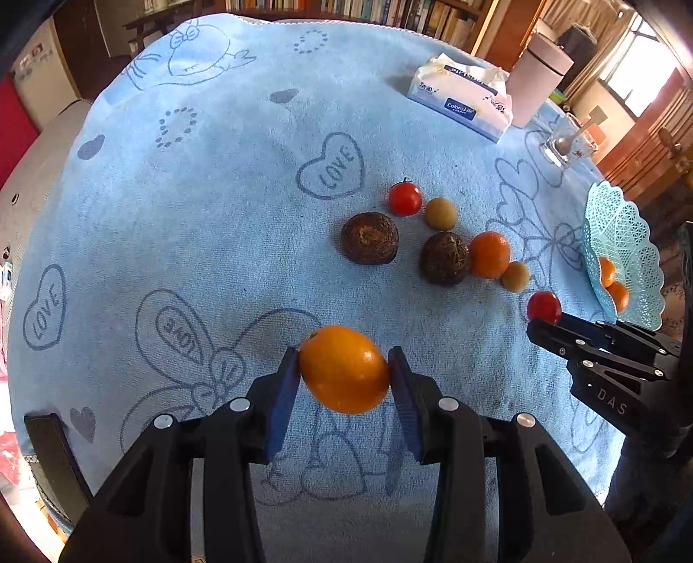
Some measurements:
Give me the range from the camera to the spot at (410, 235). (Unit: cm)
Depth: 20.3 cm.
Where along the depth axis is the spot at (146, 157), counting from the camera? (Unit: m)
Looks like 0.187 m.
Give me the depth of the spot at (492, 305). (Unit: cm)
Roughly 19.4 cm.
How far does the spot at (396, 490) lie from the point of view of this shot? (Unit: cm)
Roughly 14.1 cm from the viewpoint.
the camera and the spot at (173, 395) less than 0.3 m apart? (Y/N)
Y
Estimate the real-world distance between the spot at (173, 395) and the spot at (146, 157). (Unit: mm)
About 222 mm.
